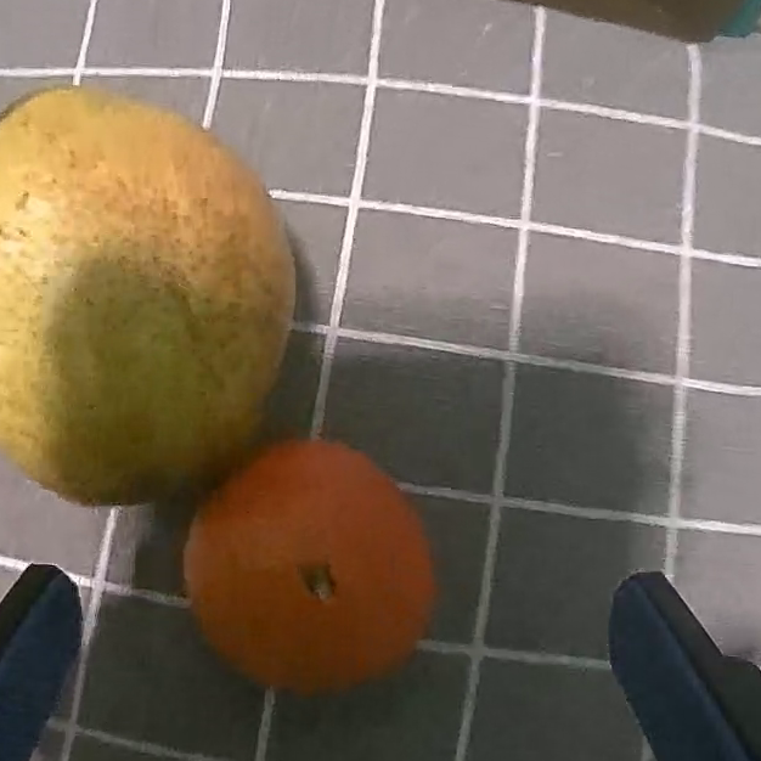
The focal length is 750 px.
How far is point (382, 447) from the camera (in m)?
0.161
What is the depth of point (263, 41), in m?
0.179
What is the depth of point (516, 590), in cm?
15.0
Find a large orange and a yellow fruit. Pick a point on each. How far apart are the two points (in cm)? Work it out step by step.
Large orange: pixel (309, 574), depth: about 11.3 cm
Yellow fruit: pixel (106, 283), depth: about 10.8 cm
Gap across the image: about 5.4 cm
Depth gap = 11.3 - 10.8 = 0.5 cm
Total distance = sqrt(gap across the image^2 + depth gap^2) = sqrt(5.4^2 + 0.5^2) = 5.4 cm
